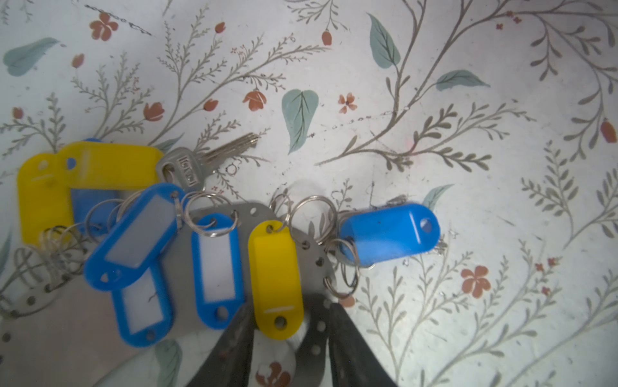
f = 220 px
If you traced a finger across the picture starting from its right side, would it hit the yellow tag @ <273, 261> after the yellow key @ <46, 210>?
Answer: no
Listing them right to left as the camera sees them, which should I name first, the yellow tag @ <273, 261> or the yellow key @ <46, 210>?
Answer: the yellow tag
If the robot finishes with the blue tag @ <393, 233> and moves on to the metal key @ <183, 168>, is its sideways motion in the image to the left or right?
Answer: left
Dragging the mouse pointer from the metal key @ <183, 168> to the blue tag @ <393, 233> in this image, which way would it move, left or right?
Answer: right
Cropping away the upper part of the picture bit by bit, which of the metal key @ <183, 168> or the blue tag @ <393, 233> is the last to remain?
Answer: the blue tag
